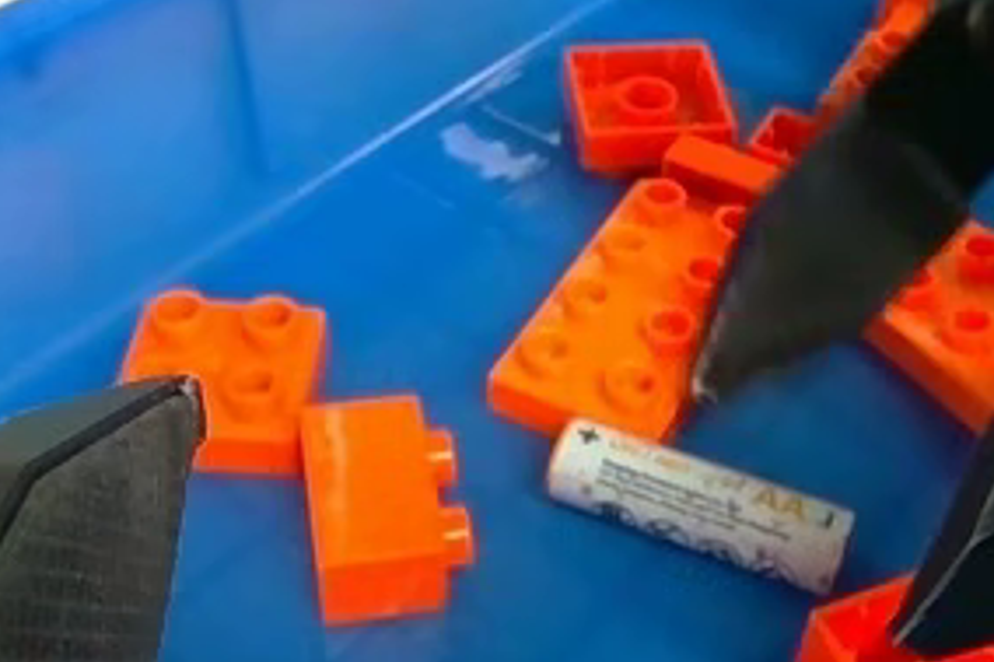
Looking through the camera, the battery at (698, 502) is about 20.1cm away.
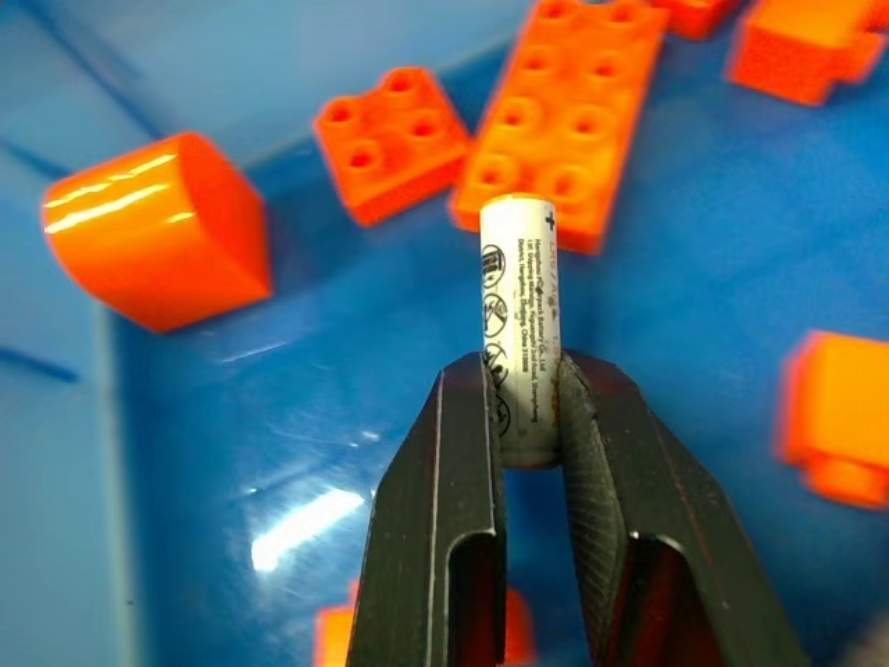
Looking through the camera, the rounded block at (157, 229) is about 10.6cm away.
